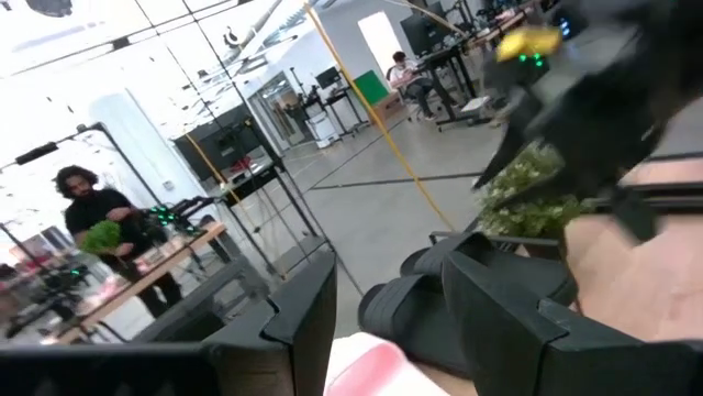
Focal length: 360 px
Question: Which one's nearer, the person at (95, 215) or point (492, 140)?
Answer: The person at (95, 215).

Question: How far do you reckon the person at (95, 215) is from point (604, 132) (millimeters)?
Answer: 2858 mm.

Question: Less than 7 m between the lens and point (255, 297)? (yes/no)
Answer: Yes.

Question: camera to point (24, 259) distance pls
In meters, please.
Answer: 2.47 m.

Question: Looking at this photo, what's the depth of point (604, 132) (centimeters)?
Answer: 22 cm.

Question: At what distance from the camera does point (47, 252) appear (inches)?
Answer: 100 in.

